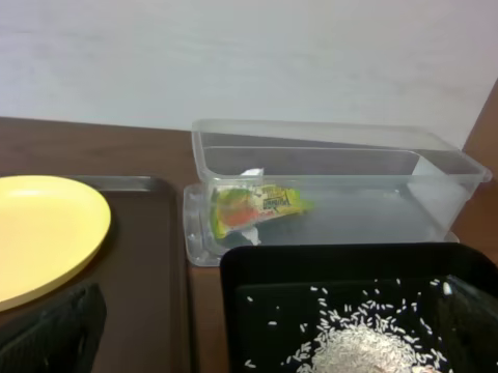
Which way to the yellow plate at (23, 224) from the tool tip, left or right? Left.
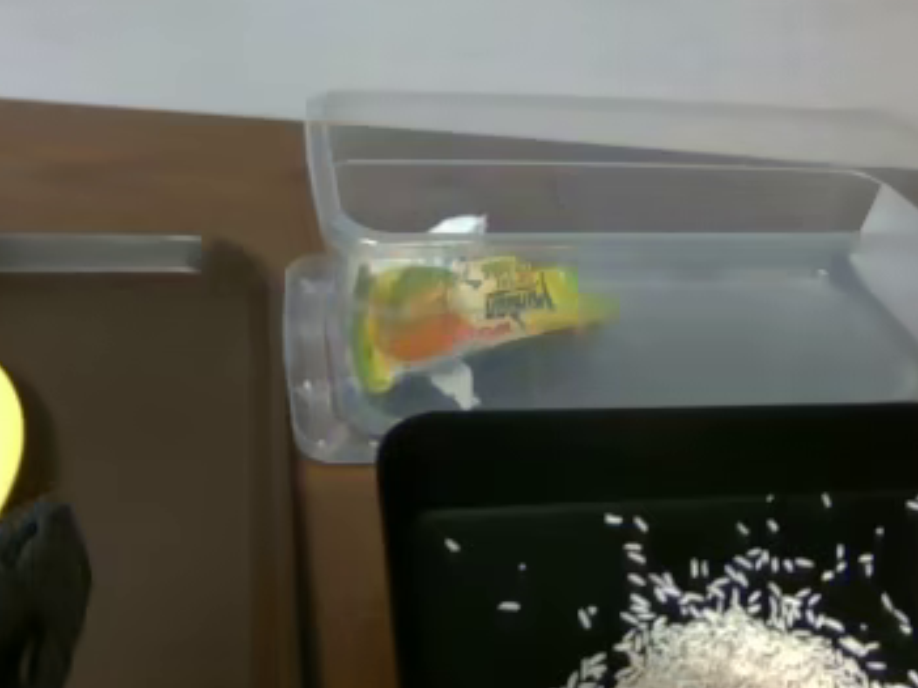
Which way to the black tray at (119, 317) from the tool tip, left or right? Left.
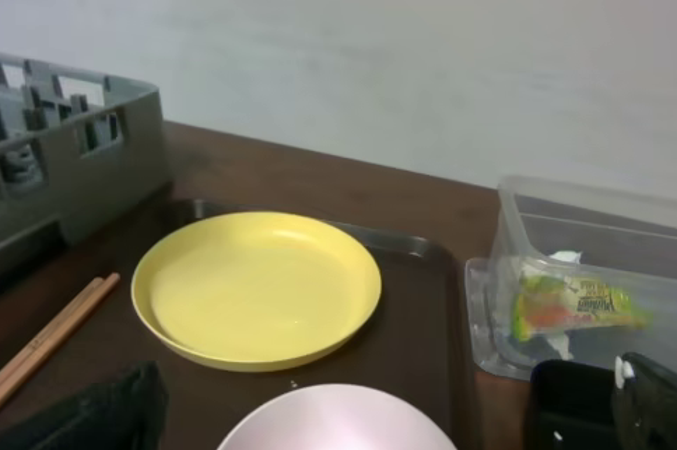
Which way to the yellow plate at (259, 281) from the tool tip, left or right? Left.
